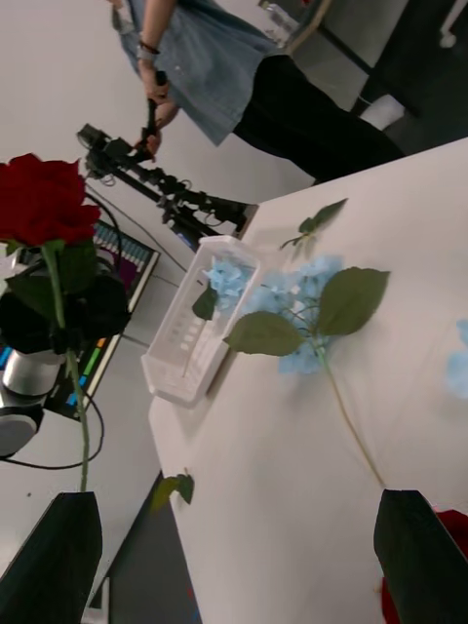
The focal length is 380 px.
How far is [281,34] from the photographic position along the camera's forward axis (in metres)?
2.03

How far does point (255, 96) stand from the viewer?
1.43 meters

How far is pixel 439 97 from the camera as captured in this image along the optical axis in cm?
185.6

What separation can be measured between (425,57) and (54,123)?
215.1 cm

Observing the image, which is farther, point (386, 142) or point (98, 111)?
point (98, 111)

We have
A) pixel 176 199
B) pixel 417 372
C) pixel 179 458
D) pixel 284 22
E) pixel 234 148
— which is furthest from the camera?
pixel 234 148

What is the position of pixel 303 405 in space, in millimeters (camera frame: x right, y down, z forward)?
(103, 127, 529)

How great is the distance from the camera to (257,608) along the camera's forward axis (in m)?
0.44

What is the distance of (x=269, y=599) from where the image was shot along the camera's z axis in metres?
0.43

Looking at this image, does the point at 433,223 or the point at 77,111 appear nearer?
the point at 433,223

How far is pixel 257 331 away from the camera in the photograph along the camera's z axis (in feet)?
1.70

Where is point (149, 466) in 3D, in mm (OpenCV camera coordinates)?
(-584, 1129, 2812)

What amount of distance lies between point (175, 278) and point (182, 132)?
0.95 metres

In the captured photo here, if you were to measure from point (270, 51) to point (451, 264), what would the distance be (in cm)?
132.4

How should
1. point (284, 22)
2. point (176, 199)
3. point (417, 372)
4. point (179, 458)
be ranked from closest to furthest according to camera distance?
point (417, 372), point (179, 458), point (176, 199), point (284, 22)

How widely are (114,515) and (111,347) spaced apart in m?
1.45

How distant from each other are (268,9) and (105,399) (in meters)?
2.46

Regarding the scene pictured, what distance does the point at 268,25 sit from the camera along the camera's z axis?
202.7 cm

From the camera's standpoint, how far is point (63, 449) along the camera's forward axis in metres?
2.57

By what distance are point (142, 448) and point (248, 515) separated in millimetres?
2427

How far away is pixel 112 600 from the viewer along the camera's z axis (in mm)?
2636

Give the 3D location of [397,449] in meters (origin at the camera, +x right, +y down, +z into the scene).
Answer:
(0.163, 0.133, 0.370)

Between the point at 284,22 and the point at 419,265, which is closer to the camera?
the point at 419,265
